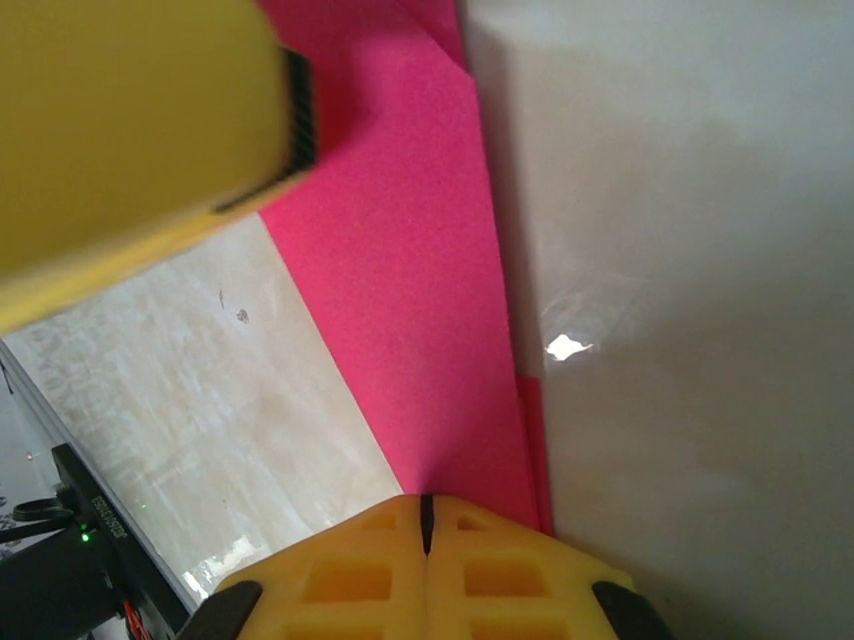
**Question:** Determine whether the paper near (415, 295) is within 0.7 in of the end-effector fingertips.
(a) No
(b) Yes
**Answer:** (a) No

